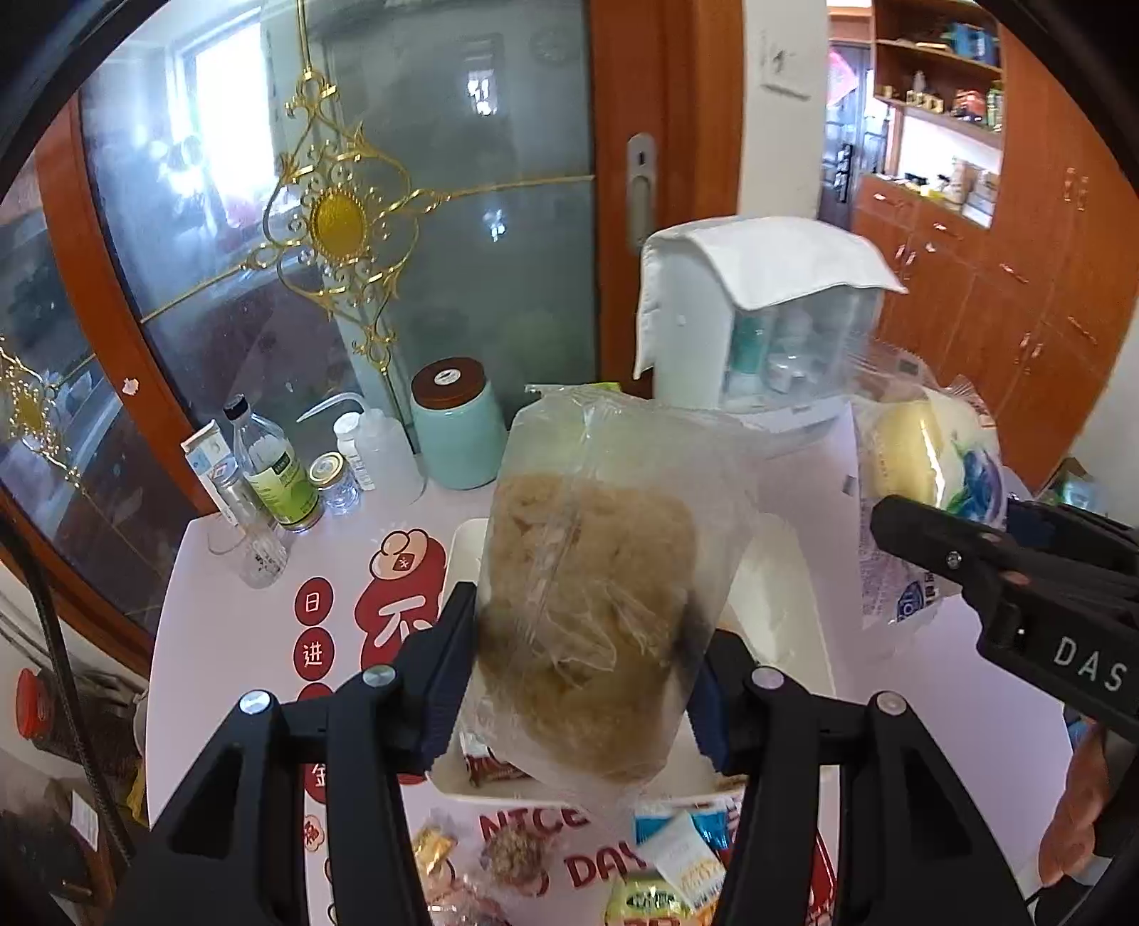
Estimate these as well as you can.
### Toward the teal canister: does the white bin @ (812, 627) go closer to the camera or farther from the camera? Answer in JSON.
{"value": "farther"}

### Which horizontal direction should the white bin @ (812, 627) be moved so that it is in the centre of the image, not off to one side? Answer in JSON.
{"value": "left"}

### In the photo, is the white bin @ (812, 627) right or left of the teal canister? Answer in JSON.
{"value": "right"}

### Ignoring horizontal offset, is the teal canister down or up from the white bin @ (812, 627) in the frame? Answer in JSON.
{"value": "up"}

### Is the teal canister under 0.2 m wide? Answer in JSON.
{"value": true}

